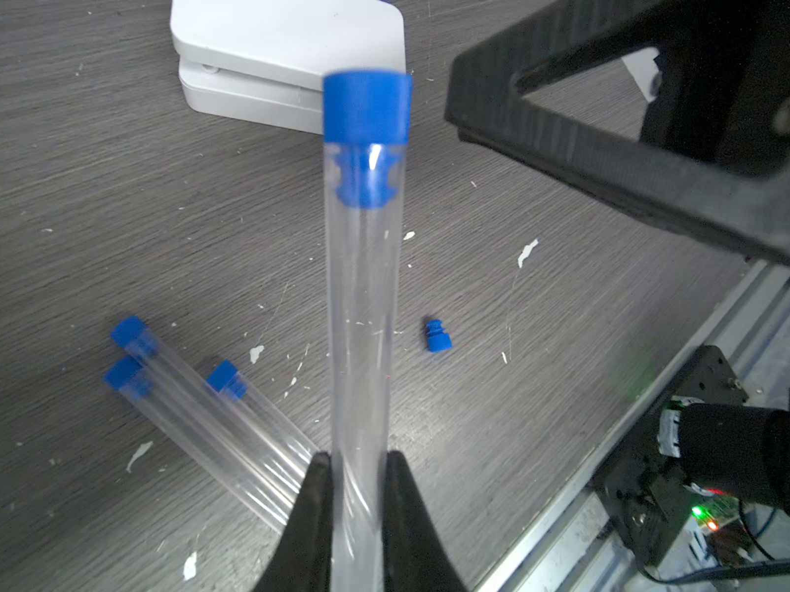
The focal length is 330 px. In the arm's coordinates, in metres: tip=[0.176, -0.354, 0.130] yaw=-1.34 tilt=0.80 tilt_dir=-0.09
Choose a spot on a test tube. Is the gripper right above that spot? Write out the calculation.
Test tube: at (367, 97)
Where the gripper would land: (348, 474)
Error right in the image ~ -0.013 m, after correcting for the viewing angle (in raw pixels, the point is right of the landing spot)
Error up in the image ~ 0.070 m
Image right, in the arm's axes = (cos(yaw), sin(yaw)) = (cos(-1.34), sin(-1.34)) = (0.229, -0.973)
Image up, in the arm's axes = (-sin(yaw), cos(yaw)) = (0.973, 0.229)
Move = error right * image right + error up * image up = -0.013 * (0.229, -0.973) + 0.070 * (0.973, 0.229) = (0.065, 0.029) m
Goal = tip + move = (0.176, -0.354) + (0.065, 0.029) = (0.241, -0.325) m
Length of the move = sqrt(0.065**2 + 0.029**2) = 0.071 m
Lined up (within 0.02 m)? 0.071 >= 0.02, so no
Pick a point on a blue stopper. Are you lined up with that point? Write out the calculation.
Blue stopper: at (124, 377)
Where the gripper would land: (348, 474)
Error right in the image ~ -0.088 m
Error up in the image ~ 0.028 m
Image right, in the arm's axes = (cos(yaw), sin(yaw)) = (cos(-1.34), sin(-1.34)) = (0.229, -0.973)
Image up, in the arm's axes = (-sin(yaw), cos(yaw)) = (0.973, 0.229)
Move = error right * image right + error up * image up = -0.088 * (0.229, -0.973) + 0.028 * (0.973, 0.229) = (0.007, 0.092) m
Goal = tip + move = (0.176, -0.354) + (0.007, 0.092) = (0.183, -0.262) m
Length of the move = sqrt(0.007**2 + 0.092**2) = 0.092 m
Lined up (within 0.02 m)? 0.092 >= 0.02, so no
